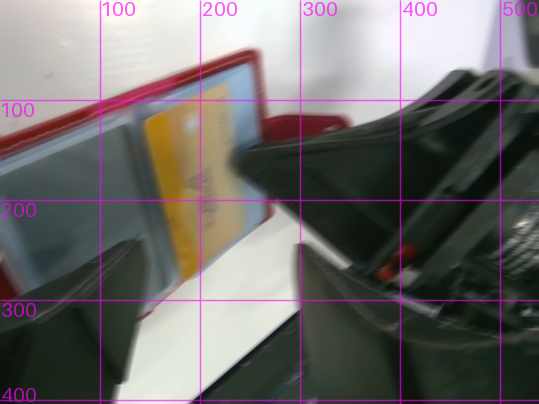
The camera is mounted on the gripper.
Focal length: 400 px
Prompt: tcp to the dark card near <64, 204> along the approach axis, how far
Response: Around 12 mm

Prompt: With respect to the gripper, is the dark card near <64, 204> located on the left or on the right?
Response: Left

